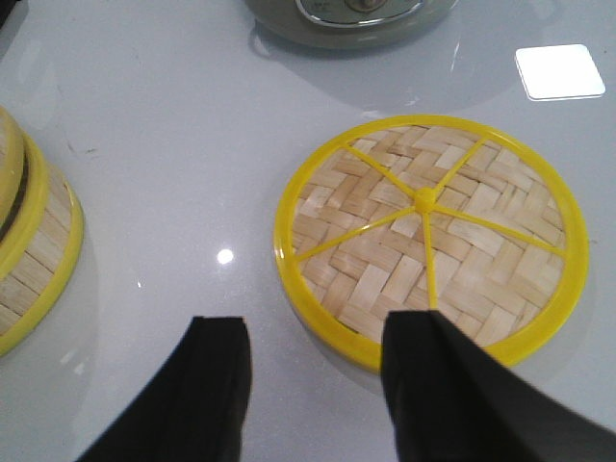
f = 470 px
How much farther from the viewer is point [120, 31] than point [526, 308]?
25 cm

Estimate the depth separation of point [111, 95] relative to point [241, 400].
40 cm

From this vantage point, how far off is the woven lid near [428, 236]?
32 cm

So how far away from us is point [281, 261] in this picture?
34 cm

Give the depth of point [62, 157] relative to the camera.
45 cm

How far away from the viewer does point [483, 96] sit?
44 cm

What's the as-the-crow-flies distance from the woven lid near [428, 236] to point [483, 96]?
19 cm

